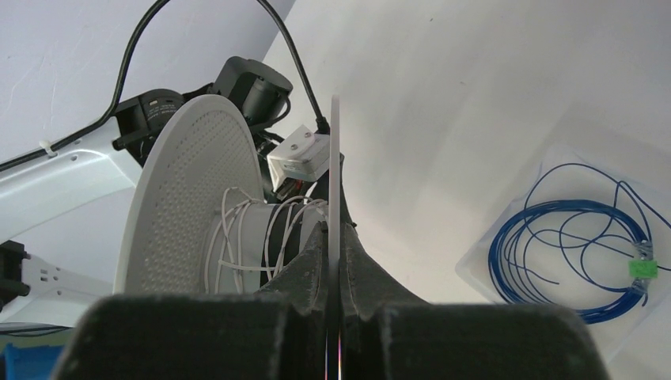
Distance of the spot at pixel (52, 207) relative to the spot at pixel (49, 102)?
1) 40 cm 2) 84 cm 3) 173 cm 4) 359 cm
1

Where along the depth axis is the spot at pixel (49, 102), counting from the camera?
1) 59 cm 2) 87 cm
1

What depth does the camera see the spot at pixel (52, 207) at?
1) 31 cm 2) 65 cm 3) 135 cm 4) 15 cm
1

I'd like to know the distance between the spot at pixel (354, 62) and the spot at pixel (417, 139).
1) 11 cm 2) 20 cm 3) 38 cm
2

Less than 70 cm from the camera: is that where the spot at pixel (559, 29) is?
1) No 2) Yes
2

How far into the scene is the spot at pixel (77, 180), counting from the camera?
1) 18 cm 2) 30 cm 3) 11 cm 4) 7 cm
2

